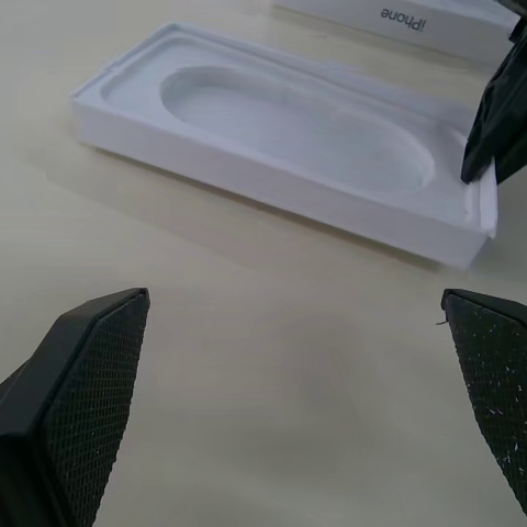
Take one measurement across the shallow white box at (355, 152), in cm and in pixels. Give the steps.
Real span: about 17.9 cm
Edge pixels: (104, 69), (495, 199)
Span in the image = sqrt((495 - 104)^2 + (199 - 69)^2) = 412 px
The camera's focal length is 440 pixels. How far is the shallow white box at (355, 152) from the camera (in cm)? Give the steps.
Distance from the camera = focal length * real span / span in the image = 440 * 17.9 / 412 = 19.1 cm
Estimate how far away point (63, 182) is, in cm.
18.0
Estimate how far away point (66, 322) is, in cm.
7.3
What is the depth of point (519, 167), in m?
0.177
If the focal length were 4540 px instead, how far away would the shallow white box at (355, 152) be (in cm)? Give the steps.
Distance from the camera = focal length * real span / span in the image = 4540 * 17.9 / 412 = 197.2 cm
